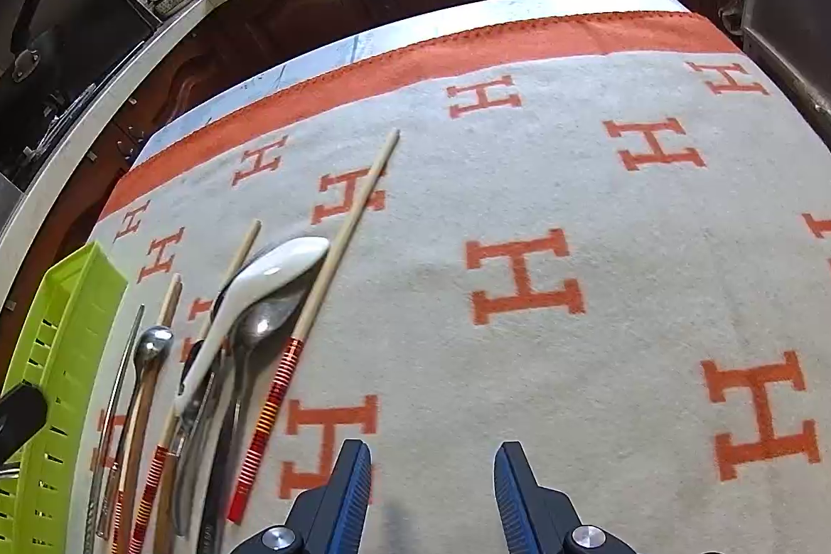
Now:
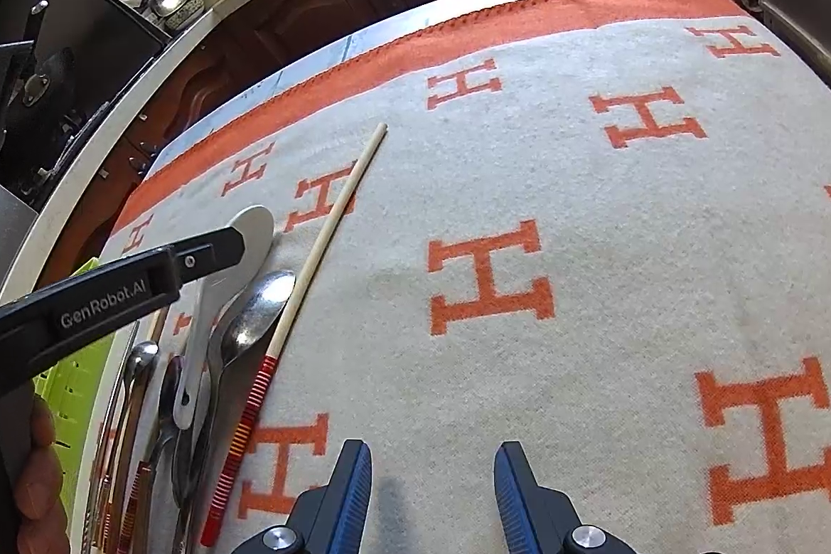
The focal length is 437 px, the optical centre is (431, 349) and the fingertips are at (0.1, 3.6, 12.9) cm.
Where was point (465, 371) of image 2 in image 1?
[510, 357]
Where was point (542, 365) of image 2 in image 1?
[577, 352]
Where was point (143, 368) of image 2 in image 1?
[157, 353]
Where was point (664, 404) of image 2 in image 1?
[678, 385]
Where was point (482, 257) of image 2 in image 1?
[517, 259]
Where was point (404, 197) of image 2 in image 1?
[437, 200]
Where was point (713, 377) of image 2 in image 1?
[714, 365]
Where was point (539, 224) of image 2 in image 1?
[566, 233]
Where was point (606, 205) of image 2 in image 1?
[624, 221]
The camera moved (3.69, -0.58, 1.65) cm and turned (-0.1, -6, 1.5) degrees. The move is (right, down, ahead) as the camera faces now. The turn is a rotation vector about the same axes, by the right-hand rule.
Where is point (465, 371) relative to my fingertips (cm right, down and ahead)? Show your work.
In image 1: (510, 357)
Lens distortion: small
Corrected for the turn = (510, 357) rotated by (0.1, 6, -1.5) degrees = (559, 354)
Disparity in x = 559 − 465 = 94 px
Pixels from centre = 559 − 431 = 128 px
Depth = (focal length × move right − pixels from centre × move ahead) ÷ disparity = (437 × 3.69 − 128 × 1.65) ÷ 94 = (1612.53 − 211.2) ÷ 94 = 1401.33 ÷ 94 = 14.9 cm
Right of the camera = (x − centre x) × depth ÷ focal length = (465 − 431) × 14.9 ÷ 437 = 1.2 cm
Down from the camera = (y − centre y) × depth ÷ focal length = (371 − 349) × 14.9 ÷ 437 = 0.8 cm
From the fingertips = (right, down, depth) − fingertips = (1.2, 0.8, 14.9) − (0.1, 3.6, 12.9) = (1.1, -2.8, 2.0) cm
Between the fingers? no
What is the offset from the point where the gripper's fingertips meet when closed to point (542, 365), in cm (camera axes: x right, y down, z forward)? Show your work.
In image 1: (577, 352)
Lens distortion: small
Corrected for the turn = (577, 352) rotated by (0.1, 6, -1.5) degrees = (630, 347)
Disparity in x = 630 − 542 = 88 px
Pixels from centre = 630 − 431 = 199 px
Depth = (focal length × move right − pixels from centre × move ahead) ÷ disparity = (437 × 3.69 − 199 × 1.65) ÷ 88 = (1612.53 − 328.35) ÷ 88 = 1284.18 ÷ 88 = 14.6 cm
Right of the camera = (x − centre x) × depth ÷ focal length = (542 − 431) × 14.6 ÷ 437 = 3.7 cm
Down from the camera = (y − centre y) × depth ÷ focal length = (365 − 349) × 14.6 ÷ 437 = 0.5 cm
From the fingertips = (right, down, depth) − fingertips = (3.7, 0.5, 14.6) − (0.1, 3.6, 12.9) = (3.6, -3.1, 1.7) cm
Between the fingers? no
